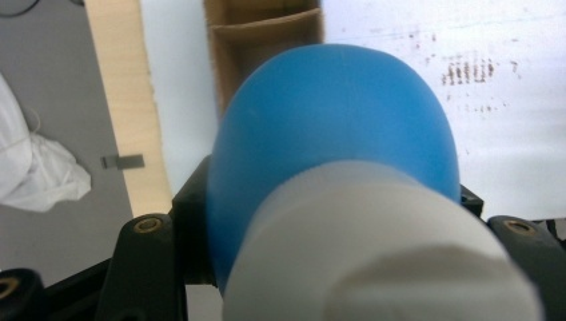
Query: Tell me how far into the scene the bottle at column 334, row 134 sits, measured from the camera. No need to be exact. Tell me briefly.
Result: Roughly 78mm from the viewpoint.
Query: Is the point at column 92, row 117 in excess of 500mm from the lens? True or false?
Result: true
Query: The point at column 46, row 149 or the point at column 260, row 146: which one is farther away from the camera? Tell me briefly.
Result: I'd go with the point at column 46, row 149.
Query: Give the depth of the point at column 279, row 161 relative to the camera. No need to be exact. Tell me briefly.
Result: About 78mm.
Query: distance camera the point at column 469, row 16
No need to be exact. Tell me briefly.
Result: Looks like 395mm.
